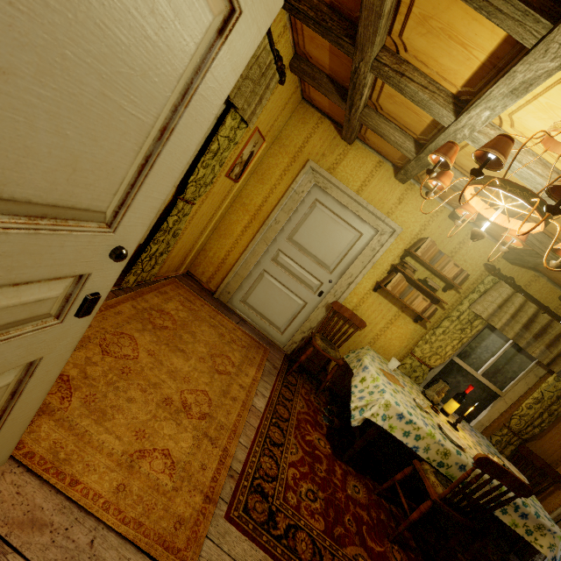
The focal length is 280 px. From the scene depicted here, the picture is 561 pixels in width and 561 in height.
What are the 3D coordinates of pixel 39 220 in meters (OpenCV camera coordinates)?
(-0.55, -0.14, 0.64)

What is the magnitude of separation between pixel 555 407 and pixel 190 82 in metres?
5.09

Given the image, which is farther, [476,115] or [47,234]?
[476,115]

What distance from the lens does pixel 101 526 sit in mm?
1306

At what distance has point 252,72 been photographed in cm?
213

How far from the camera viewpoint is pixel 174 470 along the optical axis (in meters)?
1.71

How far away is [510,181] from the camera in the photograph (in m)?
1.48

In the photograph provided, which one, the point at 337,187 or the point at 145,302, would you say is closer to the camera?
the point at 145,302

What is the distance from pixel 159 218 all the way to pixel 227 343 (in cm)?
157

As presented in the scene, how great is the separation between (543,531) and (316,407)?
2232mm

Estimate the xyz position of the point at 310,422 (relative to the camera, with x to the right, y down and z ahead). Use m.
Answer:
(0.33, 1.55, 3.05)

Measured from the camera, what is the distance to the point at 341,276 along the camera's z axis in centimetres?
394

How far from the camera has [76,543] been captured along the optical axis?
3.98ft

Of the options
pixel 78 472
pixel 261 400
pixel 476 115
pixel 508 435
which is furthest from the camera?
pixel 508 435

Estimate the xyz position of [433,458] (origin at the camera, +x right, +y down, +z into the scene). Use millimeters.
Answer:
(1398, 1623, 2564)

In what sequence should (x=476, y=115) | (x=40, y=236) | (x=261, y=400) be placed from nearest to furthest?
1. (x=40, y=236)
2. (x=476, y=115)
3. (x=261, y=400)

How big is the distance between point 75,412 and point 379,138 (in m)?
3.70

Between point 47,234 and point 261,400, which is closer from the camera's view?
point 47,234

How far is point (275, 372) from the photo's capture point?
3.50 metres

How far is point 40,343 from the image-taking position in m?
0.90

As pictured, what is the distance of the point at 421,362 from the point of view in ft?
12.2

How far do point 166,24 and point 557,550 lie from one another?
4375 millimetres

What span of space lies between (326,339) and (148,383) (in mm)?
2332
